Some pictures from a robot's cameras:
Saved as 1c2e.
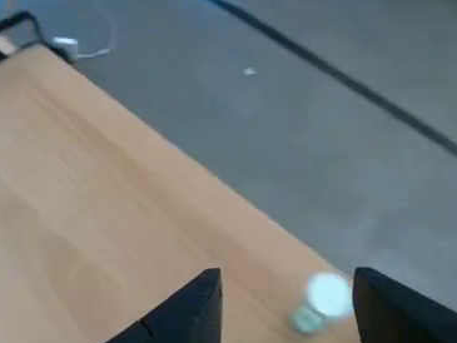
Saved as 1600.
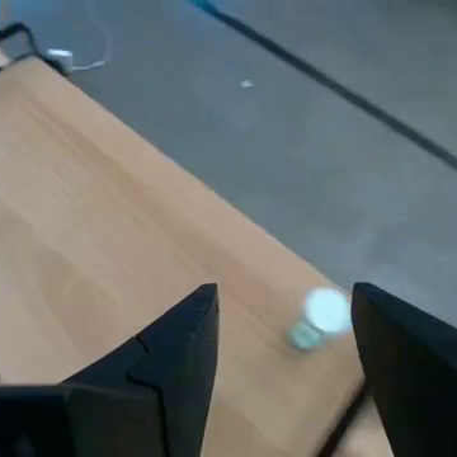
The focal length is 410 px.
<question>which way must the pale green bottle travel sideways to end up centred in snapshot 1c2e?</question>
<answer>left</answer>
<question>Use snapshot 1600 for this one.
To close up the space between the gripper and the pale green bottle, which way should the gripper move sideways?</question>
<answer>right</answer>
